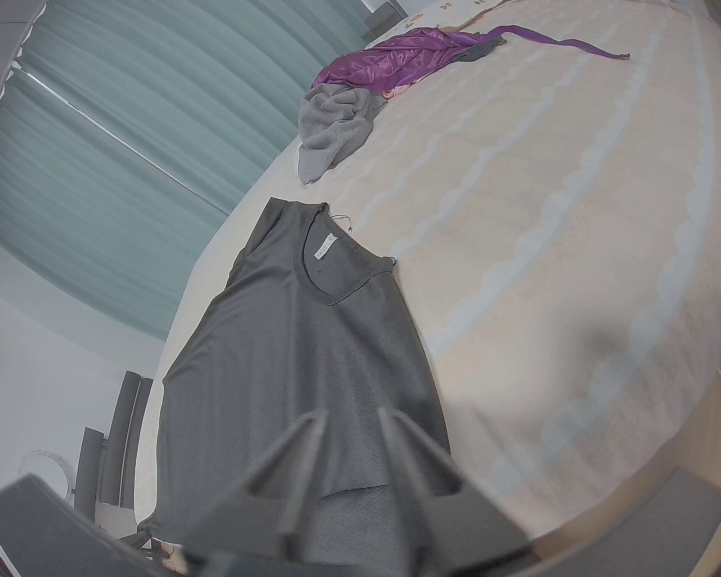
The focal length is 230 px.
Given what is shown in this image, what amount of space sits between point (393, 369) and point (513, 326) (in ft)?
0.229

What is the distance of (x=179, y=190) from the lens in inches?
50.27

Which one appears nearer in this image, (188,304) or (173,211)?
(188,304)

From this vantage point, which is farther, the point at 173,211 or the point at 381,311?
the point at 173,211

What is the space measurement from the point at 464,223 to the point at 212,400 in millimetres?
359

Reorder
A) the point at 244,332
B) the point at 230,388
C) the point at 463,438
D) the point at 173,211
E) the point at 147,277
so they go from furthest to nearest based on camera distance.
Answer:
the point at 147,277 > the point at 173,211 > the point at 244,332 > the point at 230,388 > the point at 463,438

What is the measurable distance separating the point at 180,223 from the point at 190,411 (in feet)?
5.527

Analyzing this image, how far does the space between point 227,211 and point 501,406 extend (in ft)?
6.040

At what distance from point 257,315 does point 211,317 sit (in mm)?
222

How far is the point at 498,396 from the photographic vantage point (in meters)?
0.096

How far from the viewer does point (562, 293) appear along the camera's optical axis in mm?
96

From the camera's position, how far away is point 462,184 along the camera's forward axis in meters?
0.174

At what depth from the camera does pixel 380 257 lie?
19.2 cm

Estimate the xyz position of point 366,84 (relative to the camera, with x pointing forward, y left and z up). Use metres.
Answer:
(0.386, -0.017, 0.418)

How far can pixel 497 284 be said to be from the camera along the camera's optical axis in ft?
0.401

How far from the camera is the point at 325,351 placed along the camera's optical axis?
17.6 centimetres

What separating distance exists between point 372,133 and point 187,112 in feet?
4.981

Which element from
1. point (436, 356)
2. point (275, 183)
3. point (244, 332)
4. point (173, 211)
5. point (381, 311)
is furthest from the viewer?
point (173, 211)

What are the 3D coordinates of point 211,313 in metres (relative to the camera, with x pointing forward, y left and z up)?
(0.437, 0.317, -0.052)

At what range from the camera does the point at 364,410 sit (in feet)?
0.425

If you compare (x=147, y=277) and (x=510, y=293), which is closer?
(x=510, y=293)

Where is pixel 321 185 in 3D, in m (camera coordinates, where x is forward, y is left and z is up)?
(0.370, 0.064, 0.174)

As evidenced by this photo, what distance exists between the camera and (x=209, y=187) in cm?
135.1
